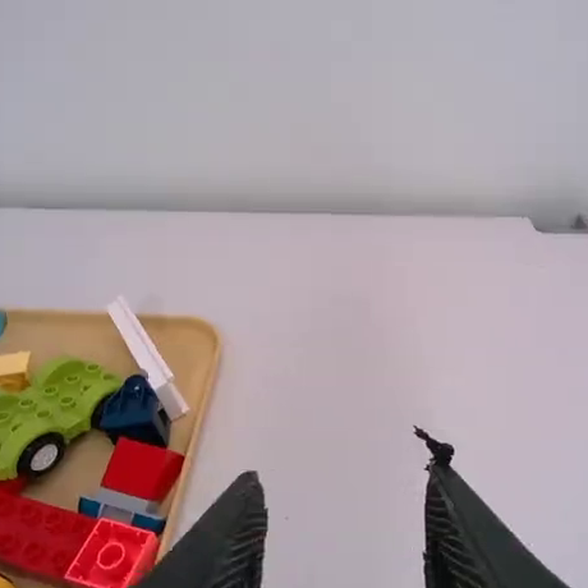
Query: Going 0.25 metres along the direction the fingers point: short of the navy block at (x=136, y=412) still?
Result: Nope.
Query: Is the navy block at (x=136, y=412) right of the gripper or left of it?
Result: left
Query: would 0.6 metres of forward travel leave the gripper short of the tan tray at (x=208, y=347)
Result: Nope.
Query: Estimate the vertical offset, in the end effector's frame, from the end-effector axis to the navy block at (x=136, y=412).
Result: 0.118 metres down.
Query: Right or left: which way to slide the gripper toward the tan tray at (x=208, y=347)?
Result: left
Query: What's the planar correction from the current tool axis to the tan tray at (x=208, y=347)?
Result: 0.105 metres left, then 0.125 metres down.
